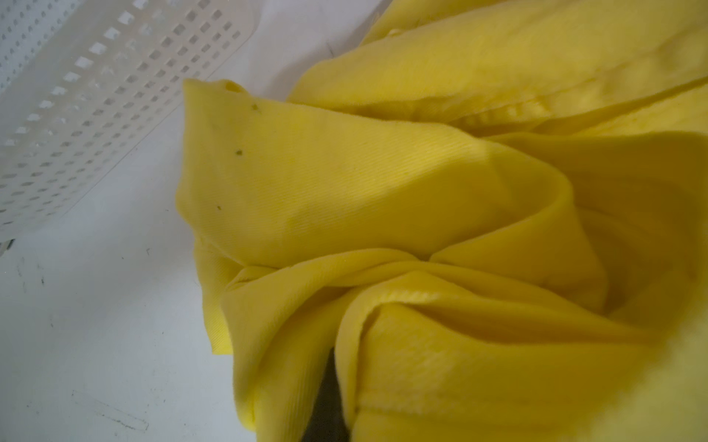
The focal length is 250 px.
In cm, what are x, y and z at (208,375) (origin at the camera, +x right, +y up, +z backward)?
(-13.3, -13.3, -22.6)

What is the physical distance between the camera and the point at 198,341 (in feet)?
0.738

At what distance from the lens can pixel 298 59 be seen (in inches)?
7.76

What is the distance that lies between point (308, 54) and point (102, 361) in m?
0.332

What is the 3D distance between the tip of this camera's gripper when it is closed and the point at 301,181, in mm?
78

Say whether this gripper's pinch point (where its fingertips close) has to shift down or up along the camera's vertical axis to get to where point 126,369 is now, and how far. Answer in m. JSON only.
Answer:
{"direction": "down", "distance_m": 0.084}

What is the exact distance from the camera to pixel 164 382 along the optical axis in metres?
0.233

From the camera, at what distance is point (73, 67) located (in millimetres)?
125

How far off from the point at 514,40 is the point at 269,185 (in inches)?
4.68

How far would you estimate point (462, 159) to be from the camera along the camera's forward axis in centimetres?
10.1

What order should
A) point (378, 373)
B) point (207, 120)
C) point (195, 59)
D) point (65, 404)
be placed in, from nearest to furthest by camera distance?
point (378, 373), point (207, 120), point (195, 59), point (65, 404)

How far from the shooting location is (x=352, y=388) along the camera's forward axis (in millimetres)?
70

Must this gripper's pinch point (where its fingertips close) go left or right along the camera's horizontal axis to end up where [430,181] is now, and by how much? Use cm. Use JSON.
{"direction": "right", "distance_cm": 3.4}

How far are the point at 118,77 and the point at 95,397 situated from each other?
0.946 ft

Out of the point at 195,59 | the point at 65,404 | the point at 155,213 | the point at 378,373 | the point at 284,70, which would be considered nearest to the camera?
the point at 378,373

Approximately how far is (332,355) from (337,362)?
0.034 ft

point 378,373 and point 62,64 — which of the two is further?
point 62,64

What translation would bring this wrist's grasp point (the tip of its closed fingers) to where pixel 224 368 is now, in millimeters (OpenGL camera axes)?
(-115, -73, -128)

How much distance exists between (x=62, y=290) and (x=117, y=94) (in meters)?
0.215

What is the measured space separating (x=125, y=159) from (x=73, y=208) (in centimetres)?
7.5

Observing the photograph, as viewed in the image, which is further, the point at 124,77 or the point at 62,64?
the point at 124,77

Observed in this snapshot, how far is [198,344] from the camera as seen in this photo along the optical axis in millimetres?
225

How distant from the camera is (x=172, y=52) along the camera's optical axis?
0.155m

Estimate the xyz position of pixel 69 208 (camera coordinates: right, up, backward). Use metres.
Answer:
(-0.273, 0.011, -0.237)

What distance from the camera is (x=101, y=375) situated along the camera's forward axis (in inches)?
9.56

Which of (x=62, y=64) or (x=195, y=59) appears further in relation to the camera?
(x=195, y=59)

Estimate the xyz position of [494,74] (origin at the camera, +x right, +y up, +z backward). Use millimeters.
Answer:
(56, 54, -97)
